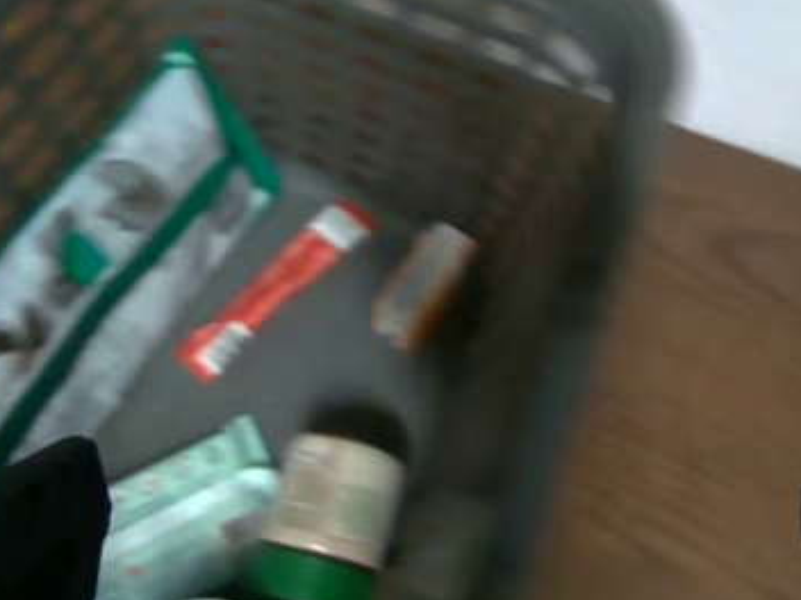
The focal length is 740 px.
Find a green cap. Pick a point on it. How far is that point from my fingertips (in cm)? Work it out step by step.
Where the fingertips would meet: pixel (442, 482), depth ≈ 9.5 cm
Green cap: pixel (299, 576), depth ≈ 36.7 cm
Ahead = object depth − fingertip depth = 36.7 − 9.5 = 27.2 cm
Right of the fingertips ≈ -7.4 cm
Down from the fingertips ≈ 14.4 cm
Straight-line distance = √(ahead² + right² + down²) = √(27.2² + (-7.4)² + 14.4²) = 31.7 cm
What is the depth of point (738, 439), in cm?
52.0
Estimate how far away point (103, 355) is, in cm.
43.0
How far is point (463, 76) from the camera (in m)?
0.40
